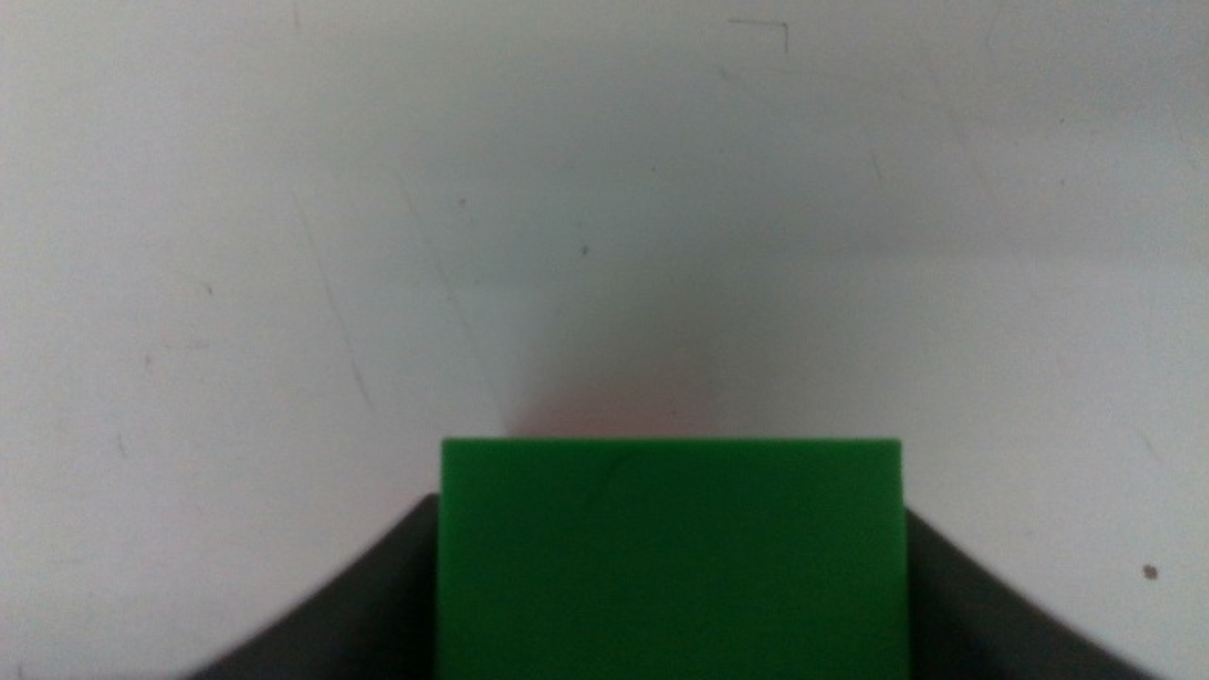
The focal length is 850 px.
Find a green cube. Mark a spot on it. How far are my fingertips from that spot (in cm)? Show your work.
Where the fingertips would meet: at (644, 574), depth ≈ 11.9 cm
Green cube: at (652, 558), depth ≈ 9.9 cm
Ahead = object depth - fingertip depth = 9.9 - 11.9 = -2.0 cm
Right of the fingertips ≈ 0.0 cm
Down from the fingertips ≈ -0.7 cm
Straight-line distance = sqrt(ahead^2 + right^2 + down^2) = sqrt((-2.0)^2 + 0.0^2 + (-0.7)^2) = 2.1 cm
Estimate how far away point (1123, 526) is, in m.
0.194
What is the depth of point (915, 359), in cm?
19.5
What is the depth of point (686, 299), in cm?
19.2
